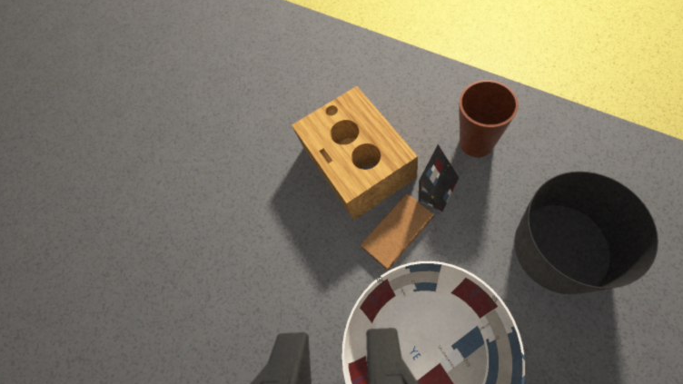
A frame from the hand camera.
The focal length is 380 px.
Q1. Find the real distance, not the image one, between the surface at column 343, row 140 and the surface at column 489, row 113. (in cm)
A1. 21 centimetres

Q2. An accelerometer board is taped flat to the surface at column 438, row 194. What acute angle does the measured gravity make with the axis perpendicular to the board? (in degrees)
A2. 62 deg

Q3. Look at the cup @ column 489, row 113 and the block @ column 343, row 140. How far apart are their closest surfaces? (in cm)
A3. 7 centimetres

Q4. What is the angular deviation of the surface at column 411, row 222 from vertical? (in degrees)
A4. 90 deg

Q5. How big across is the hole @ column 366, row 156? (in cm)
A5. 4 centimetres

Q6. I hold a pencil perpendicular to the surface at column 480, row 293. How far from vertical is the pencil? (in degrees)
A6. 83 deg

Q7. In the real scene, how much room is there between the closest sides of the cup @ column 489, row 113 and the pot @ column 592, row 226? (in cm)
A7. 8 centimetres

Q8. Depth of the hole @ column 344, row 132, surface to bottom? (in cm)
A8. 5 centimetres

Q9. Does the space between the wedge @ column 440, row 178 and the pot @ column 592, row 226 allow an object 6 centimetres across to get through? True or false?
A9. true

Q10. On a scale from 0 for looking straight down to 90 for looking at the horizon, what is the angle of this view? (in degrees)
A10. 25 deg

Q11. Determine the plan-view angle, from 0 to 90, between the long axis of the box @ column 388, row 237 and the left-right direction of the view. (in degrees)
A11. 46 deg

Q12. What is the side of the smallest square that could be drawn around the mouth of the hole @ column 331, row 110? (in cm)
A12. 2 centimetres

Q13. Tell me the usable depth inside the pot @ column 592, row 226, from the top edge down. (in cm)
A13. 9 centimetres

